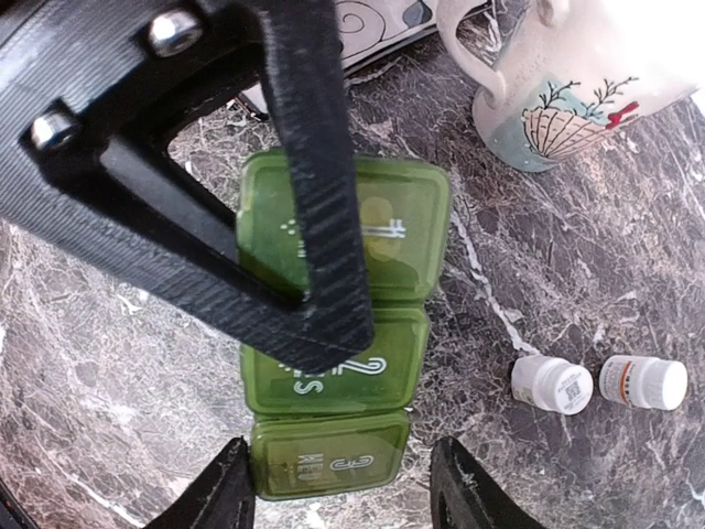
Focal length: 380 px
- Using the camera on the wrist, should the hand be nudged up or down to point right at the floral mug at (586, 66)?
- up
- Does reaching the floral mug at (586, 66) mean moving the hand left or right?
- right
- How far forward must the end effector still travel before its fingertips draw even with the floral mug at (586, 66)? A rough figure will do.
- about 8 cm
